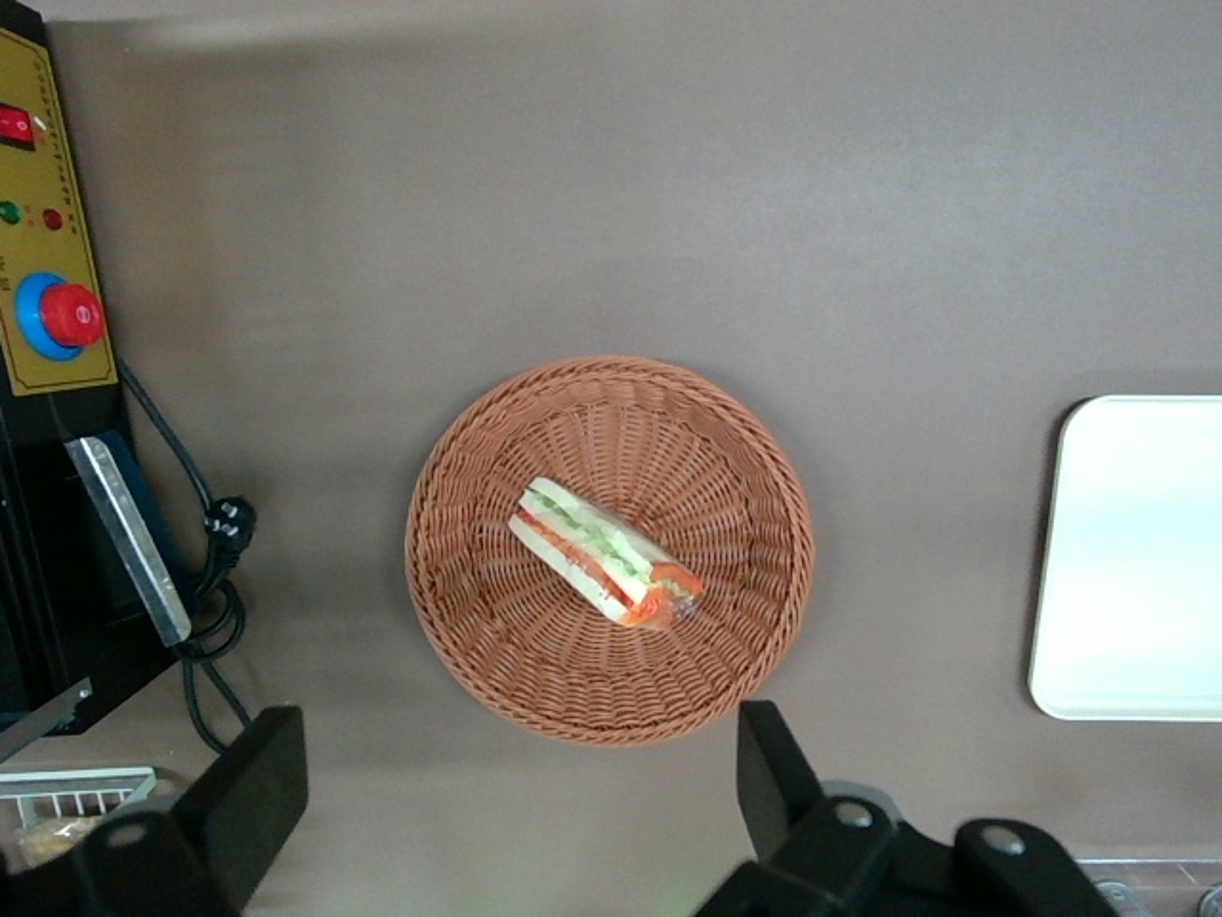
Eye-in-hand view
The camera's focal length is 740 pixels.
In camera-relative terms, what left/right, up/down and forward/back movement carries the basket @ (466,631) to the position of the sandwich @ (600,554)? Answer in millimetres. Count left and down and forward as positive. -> (-105, -68, -80)
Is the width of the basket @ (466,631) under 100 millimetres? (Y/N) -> N
